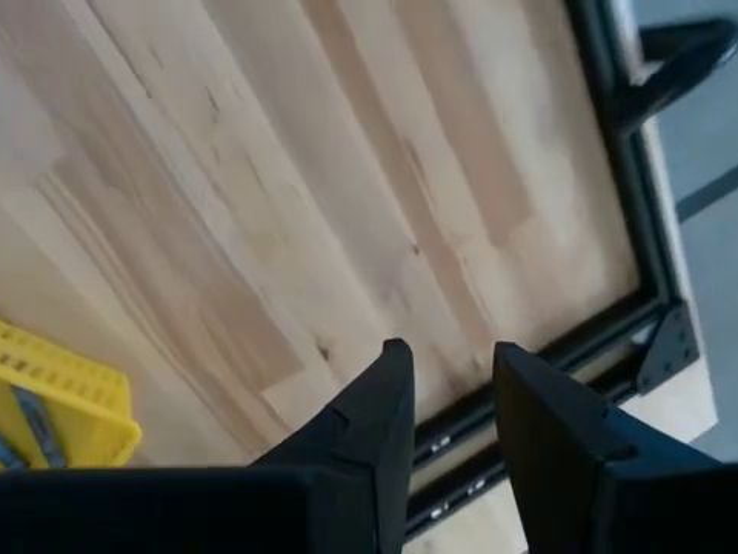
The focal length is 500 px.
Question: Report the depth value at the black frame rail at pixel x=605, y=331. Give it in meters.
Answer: 0.357

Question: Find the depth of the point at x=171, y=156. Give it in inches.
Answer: 10.6

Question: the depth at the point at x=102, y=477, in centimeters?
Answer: 3.6

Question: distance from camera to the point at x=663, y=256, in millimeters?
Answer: 344

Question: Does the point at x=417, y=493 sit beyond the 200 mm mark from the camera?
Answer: Yes

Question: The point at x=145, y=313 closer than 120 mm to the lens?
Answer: No

